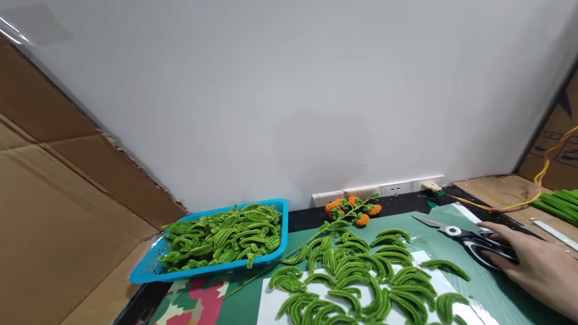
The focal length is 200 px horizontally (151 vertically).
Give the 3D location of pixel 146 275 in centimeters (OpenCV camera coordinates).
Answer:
(-25.1, 27.2, 37.3)

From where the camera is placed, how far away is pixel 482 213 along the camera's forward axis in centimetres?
34.3

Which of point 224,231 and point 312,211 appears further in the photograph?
point 312,211

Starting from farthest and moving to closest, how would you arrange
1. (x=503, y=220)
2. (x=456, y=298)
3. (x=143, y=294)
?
(x=143, y=294)
(x=503, y=220)
(x=456, y=298)

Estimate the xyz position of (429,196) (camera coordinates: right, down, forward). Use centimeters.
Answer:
(35.5, 11.4, 43.8)

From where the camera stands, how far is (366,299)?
259 mm

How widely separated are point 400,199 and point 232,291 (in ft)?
1.453

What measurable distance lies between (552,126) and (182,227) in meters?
0.848

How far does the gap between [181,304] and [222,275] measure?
7.5 centimetres

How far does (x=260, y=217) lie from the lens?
1.405 feet

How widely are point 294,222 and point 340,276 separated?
0.212 metres

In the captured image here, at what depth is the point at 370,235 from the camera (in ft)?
1.207

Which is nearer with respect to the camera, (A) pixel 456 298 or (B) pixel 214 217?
(A) pixel 456 298

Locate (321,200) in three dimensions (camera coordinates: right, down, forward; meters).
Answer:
(0.088, 0.137, 0.503)

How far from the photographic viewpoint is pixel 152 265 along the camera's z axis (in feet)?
1.339

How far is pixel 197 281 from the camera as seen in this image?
388mm

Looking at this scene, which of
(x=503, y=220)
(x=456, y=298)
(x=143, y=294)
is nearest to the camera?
(x=456, y=298)

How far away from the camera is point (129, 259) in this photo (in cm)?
50.1

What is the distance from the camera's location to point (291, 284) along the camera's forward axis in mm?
309

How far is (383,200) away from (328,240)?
0.216 m

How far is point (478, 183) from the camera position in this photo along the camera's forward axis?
1.411 feet

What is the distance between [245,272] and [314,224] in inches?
7.36

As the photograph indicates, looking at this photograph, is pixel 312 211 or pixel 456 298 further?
pixel 312 211
